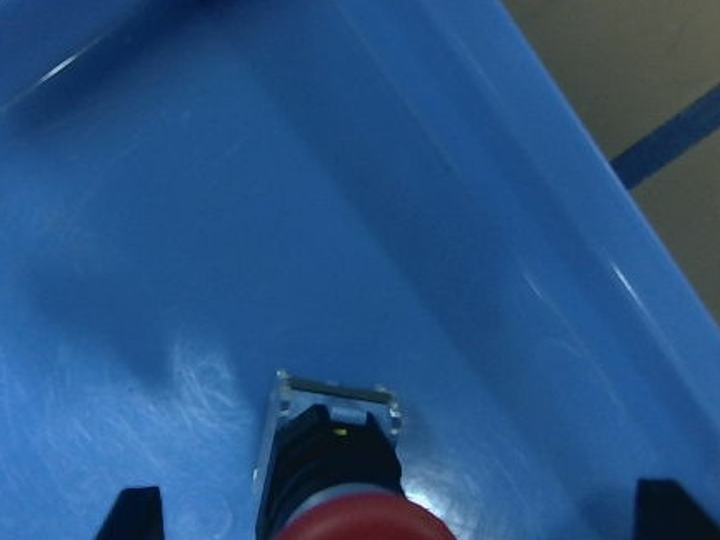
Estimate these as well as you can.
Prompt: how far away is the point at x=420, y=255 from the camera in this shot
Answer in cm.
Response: 20.4 cm

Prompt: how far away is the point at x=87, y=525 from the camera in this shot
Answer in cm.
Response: 20.3 cm

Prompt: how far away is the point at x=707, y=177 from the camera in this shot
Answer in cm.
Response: 21.6 cm

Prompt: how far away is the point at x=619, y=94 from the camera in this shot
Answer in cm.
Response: 20.7 cm

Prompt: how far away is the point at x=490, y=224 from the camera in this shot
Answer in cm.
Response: 20.3 cm

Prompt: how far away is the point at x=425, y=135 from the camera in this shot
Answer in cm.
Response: 19.6 cm

